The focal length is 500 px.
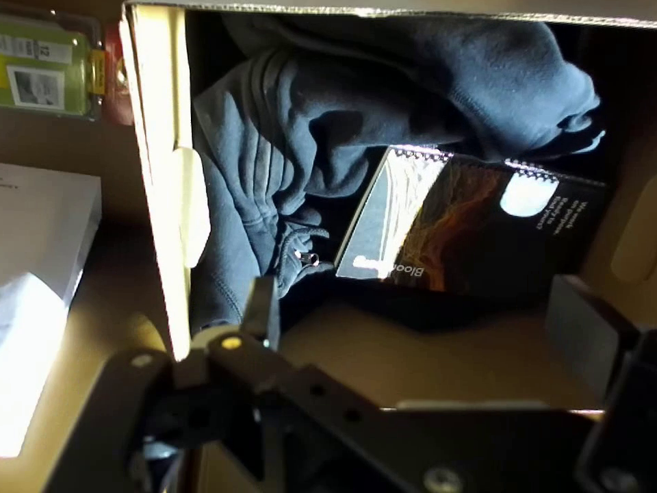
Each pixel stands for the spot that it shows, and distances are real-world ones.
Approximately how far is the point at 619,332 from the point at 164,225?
0.294m

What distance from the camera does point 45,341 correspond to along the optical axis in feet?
1.441

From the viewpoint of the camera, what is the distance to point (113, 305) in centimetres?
50.0

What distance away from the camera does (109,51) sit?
0.482 metres

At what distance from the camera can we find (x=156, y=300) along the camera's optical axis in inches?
20.29

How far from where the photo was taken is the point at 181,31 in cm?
36.6

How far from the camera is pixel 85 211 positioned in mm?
525

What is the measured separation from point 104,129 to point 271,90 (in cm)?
24.4

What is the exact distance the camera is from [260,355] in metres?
0.111

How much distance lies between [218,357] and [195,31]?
37.3 centimetres

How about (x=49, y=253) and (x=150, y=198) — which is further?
(x=49, y=253)

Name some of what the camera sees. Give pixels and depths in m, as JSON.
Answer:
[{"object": "green plastic pack", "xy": [30, 65], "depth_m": 0.472}, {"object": "dark brown book", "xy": [470, 233], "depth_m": 0.492}]

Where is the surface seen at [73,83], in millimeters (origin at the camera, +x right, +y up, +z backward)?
(-247, 158, -484)

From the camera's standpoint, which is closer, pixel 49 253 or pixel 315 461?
pixel 315 461

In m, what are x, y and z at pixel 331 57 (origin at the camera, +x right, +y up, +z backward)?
(0.002, 0.135, -0.359)

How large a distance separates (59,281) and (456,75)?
393 millimetres

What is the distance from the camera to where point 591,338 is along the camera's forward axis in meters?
0.137

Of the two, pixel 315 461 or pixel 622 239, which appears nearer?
pixel 315 461
